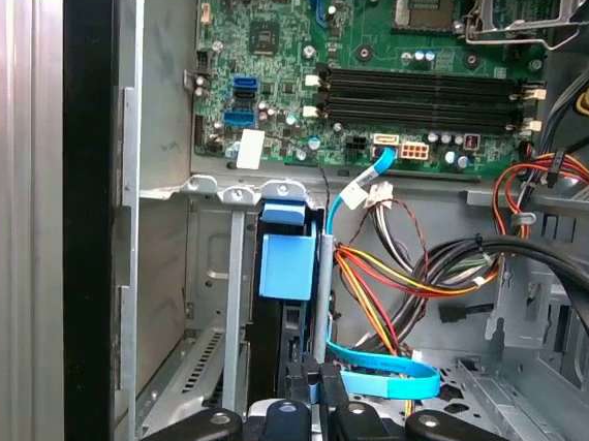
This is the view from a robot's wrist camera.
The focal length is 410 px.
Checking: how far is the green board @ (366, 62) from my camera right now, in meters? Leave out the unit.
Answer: 0.290
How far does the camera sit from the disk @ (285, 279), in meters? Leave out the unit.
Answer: 0.167
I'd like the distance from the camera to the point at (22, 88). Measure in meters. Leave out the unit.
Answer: 0.319
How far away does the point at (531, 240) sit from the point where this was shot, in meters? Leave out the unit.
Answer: 0.244
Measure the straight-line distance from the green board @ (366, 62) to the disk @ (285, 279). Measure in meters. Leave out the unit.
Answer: 0.192
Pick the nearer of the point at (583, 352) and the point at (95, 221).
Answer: point at (95, 221)
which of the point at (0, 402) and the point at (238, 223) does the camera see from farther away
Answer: point at (0, 402)
